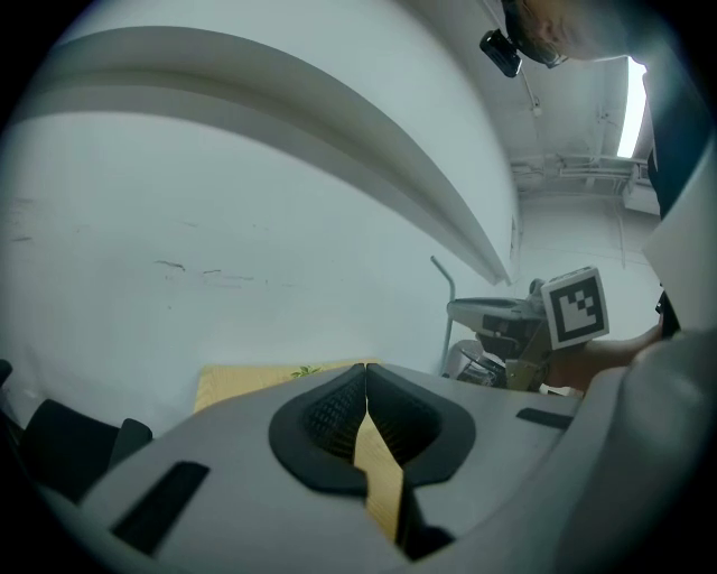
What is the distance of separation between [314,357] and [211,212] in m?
0.502

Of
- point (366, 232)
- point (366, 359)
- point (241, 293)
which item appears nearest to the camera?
point (241, 293)

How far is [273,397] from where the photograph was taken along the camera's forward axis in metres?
0.066

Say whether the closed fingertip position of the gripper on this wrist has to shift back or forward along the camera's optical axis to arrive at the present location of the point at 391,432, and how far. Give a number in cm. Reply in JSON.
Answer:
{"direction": "back", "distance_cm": 3.1}

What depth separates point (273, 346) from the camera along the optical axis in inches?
17.31

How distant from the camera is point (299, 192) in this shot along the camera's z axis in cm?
41.1

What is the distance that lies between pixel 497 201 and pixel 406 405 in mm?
1648

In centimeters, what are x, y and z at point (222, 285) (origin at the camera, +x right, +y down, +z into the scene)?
(-33.3, -0.1, 34.1)

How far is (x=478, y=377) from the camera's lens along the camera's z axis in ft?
4.708

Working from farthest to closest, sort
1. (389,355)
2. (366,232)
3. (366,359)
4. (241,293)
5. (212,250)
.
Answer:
(389,355), (366,359), (366,232), (241,293), (212,250)

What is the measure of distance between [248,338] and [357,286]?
37.3cm

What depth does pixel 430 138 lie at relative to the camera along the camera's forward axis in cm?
44.8

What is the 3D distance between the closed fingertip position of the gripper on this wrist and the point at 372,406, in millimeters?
28

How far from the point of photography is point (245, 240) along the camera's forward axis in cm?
35.8

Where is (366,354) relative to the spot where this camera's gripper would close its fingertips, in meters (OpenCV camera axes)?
(0.017, 0.230, 0.555)

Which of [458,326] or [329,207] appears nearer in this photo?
[329,207]

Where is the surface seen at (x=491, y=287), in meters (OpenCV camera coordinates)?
(1.568, 0.020, 1.741)

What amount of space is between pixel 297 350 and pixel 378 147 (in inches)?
27.89

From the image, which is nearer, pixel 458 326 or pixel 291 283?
pixel 291 283

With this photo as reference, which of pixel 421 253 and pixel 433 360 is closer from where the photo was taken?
pixel 421 253

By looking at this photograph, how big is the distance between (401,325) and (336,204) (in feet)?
1.916

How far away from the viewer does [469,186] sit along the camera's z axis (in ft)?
2.209

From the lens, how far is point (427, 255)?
0.800 metres

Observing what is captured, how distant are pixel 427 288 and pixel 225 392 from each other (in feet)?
2.923

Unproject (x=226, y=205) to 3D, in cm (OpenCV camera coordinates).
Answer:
(-31.4, -18.8, 31.4)

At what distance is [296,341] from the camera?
479 mm

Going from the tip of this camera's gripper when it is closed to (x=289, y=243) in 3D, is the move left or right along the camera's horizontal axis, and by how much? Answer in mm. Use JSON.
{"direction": "left", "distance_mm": 197}
